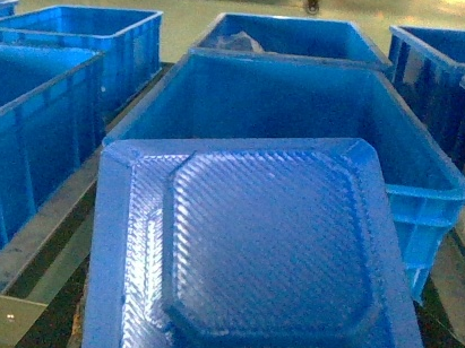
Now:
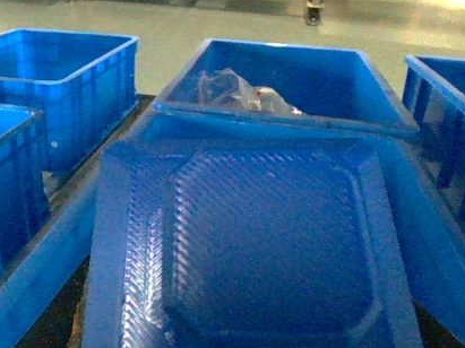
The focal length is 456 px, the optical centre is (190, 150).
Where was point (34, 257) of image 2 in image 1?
[131, 114]
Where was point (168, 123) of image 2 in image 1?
[200, 62]
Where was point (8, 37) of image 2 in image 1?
[50, 12]
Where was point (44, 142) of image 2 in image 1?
[94, 85]
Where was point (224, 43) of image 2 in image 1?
[236, 16]
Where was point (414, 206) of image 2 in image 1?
[384, 107]
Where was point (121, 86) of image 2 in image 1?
[149, 52]
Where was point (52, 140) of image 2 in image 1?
[101, 85]
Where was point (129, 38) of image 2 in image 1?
[155, 12]
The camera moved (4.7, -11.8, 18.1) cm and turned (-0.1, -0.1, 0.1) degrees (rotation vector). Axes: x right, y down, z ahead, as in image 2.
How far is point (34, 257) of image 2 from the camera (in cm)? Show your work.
Same point in image 1: (131, 114)
Lens distortion: small
Without the rotation = (131, 114) rotated by (0.1, 0.1, -0.1) degrees = (132, 113)
Parallax in y = 113 - 257 = -144 px
Pixels from centre = 113 - 150 = -37 px
Depth = (focal length * move down - pixels from centre * move ahead) / parallax = (456 * (-11.8) - (-37) * 18.1) / (-144) = (-5380.8 - (-669.7)) / (-144) = -4711.1 / (-144) = 32.7 cm
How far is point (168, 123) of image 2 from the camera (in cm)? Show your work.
Same point in image 1: (200, 62)
Lens distortion: small
Without the rotation = (200, 62) rotated by (0.1, 0.1, -0.1) degrees = (201, 61)
Parallax in y = 61 - 123 = -62 px
Pixels from centre = 61 - 150 = -89 px
Depth = (focal length * move down - pixels from centre * move ahead) / parallax = (456 * (-11.8) - (-89) * 18.1) / (-62) = (-5380.8 - (-1610.9)) / (-62) = -3769.9 / (-62) = 60.8 cm
